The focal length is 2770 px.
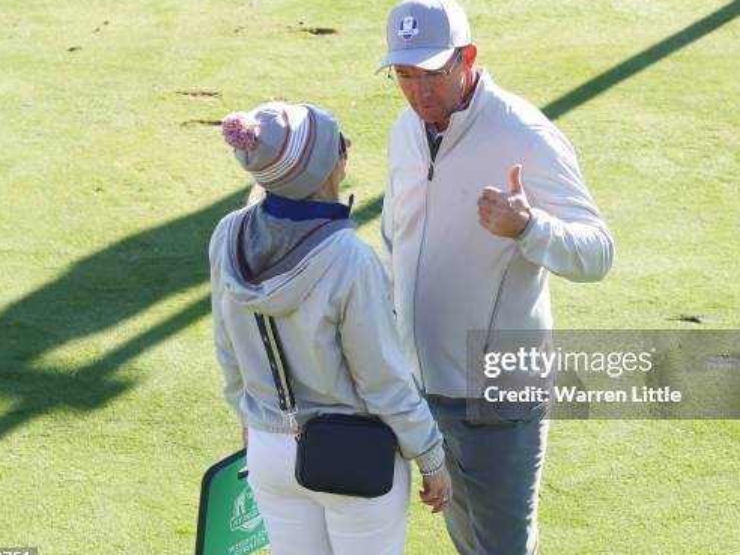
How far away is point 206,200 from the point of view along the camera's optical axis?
14.4m

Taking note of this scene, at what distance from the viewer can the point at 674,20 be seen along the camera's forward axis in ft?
60.9

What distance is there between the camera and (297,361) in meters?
6.28

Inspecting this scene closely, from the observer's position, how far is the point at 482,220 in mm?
6522

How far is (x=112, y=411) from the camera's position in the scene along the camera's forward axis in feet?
35.7

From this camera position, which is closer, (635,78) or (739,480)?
(739,480)

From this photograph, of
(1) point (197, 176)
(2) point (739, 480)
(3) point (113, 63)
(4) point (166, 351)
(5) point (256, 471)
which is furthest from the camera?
(3) point (113, 63)

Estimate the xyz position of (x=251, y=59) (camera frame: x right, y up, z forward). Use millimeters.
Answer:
(-748, 1381, 17564)

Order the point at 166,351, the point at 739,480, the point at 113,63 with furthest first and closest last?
the point at 113,63 → the point at 166,351 → the point at 739,480

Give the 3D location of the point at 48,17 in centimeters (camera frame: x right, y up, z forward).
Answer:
(-223, 181, 1930)

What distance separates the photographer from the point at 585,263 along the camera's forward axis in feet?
22.3

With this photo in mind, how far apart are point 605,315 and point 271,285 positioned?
20.3ft

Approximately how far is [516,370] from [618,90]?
9606mm

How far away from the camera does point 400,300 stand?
747 cm

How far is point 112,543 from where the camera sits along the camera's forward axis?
9.22 metres

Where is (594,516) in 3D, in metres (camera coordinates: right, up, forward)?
(0.77, -0.82, 9.45)

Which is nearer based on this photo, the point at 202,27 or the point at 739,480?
the point at 739,480

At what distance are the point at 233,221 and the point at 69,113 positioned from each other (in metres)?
10.1

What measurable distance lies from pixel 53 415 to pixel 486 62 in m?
7.21

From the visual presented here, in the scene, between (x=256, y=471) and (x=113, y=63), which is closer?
(x=256, y=471)

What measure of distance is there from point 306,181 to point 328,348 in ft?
1.23

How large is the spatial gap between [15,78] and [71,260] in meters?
4.43

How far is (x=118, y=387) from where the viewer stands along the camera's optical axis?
11.2 metres
